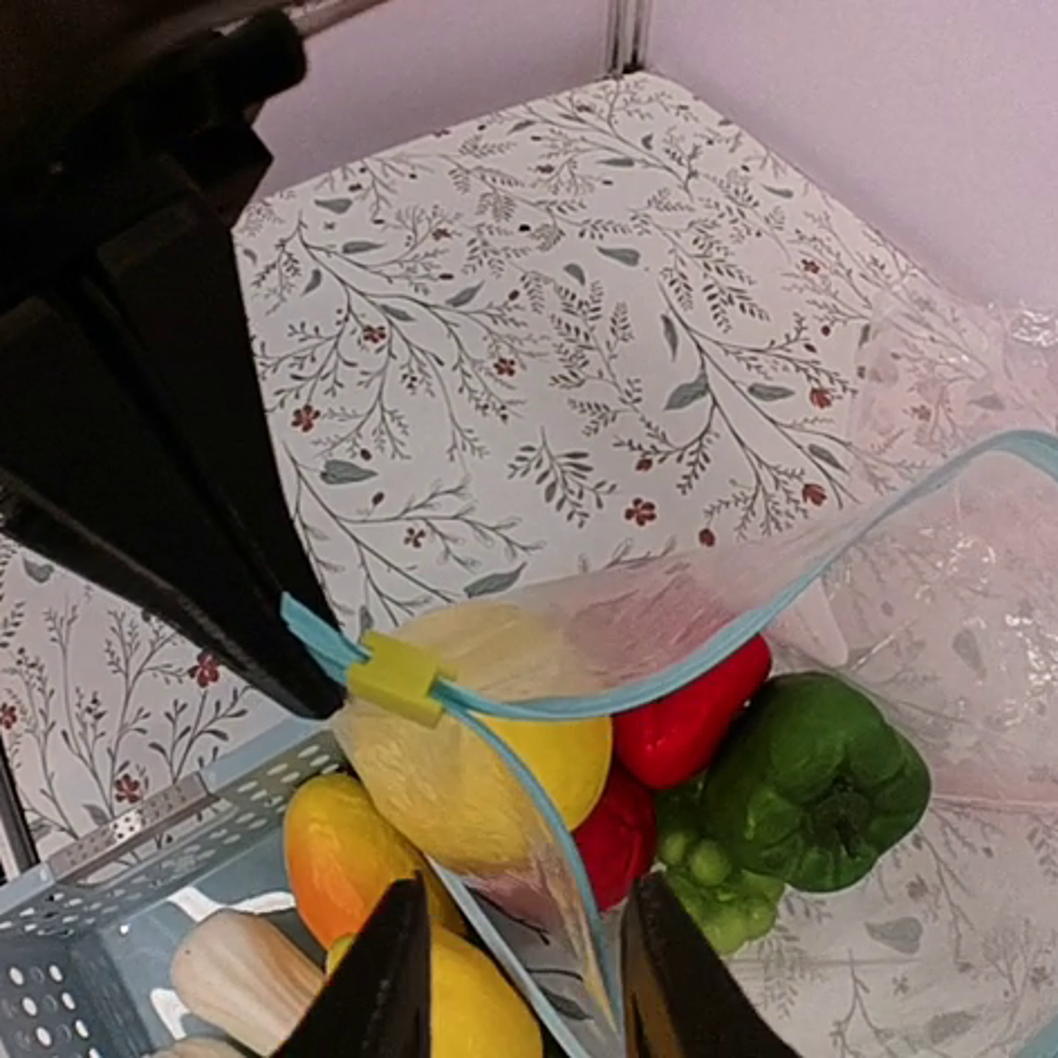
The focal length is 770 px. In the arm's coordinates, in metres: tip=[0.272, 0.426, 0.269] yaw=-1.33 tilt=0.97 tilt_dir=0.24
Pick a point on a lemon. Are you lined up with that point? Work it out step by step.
Lemon: at (480, 1018)
Going straight down, the gripper lands at: (525, 916)
Gap right in the image ≈ -0.015 m
Gap up in the image ≈ -0.035 m
Image right, in the arm's axes = (cos(yaw), sin(yaw)) = (cos(-1.33), sin(-1.33)) = (0.238, -0.971)
Image up, in the arm's axes = (-sin(yaw), cos(yaw)) = (0.971, 0.238)
Move = gap right × image right + gap up × image up = -0.015 × (0.238, -0.971) + (-0.035) × (0.971, 0.238) = (-0.038, 0.006) m
Target = tip + move = (0.272, 0.426) + (-0.038, 0.006) = (0.234, 0.432) m
Length of the move = √((-0.038)² + 0.006²) = 0.038 m
Lined up (within 0.02 m)? 0.038 ≥ 0.02, so no
